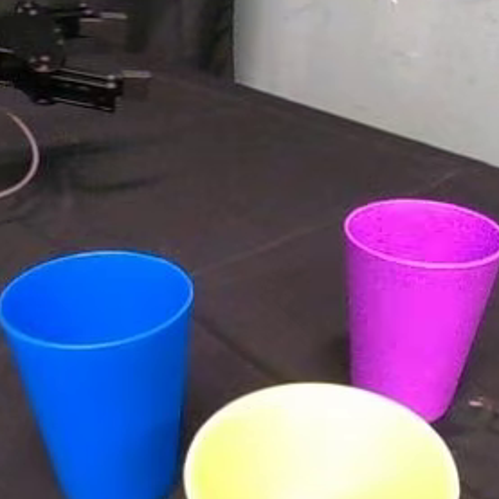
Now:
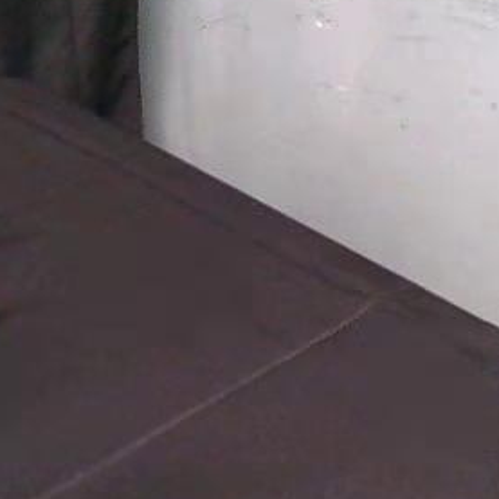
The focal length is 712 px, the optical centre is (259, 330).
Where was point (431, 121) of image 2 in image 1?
[496, 72]
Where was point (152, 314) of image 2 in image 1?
[276, 178]
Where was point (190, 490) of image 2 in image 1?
[322, 263]
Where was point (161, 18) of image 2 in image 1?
[249, 13]
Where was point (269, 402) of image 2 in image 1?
hidden
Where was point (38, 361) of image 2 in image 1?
[193, 201]
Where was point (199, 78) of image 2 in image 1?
[283, 62]
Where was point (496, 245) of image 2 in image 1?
out of view
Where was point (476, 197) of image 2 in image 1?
out of view
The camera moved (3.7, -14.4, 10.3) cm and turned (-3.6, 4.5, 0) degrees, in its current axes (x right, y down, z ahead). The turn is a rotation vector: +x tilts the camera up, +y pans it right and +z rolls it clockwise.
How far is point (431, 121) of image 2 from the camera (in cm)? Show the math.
Same point in image 1: (496, 72)
Lens distortion: small
Without the rotation = (496, 72) rotated by (3.6, -4.5, 0) degrees = (440, 27)
Parallax in y = 27 - 121 = -94 px
Pixels from centre = 27 - 330 = -303 px
Depth = (focal length * move down - pixels from centre * move ahead) / parallax = (712 * (-14.4) - (-303) * 10.3) / (-94) = (-10252.8 - (-3120.9)) / (-94) = -7131.9 / (-94) = 75.9 cm
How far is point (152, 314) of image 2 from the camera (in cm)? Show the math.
Same point in image 1: (276, 178)
Lens distortion: small
Without the rotation = (276, 178) rotated by (3.6, -4.5, 0) degrees = (220, 130)
Parallax in y = 130 - 314 = -184 px
Pixels from centre = 130 - 330 = -200 px
Depth = (focal length * move down - pixels from centre * move ahead) / parallax = (712 * (-14.4) - (-200) * 10.3) / (-184) = (-10252.8 - (-2060)) / (-184) = -8192.8 / (-184) = 44.5 cm
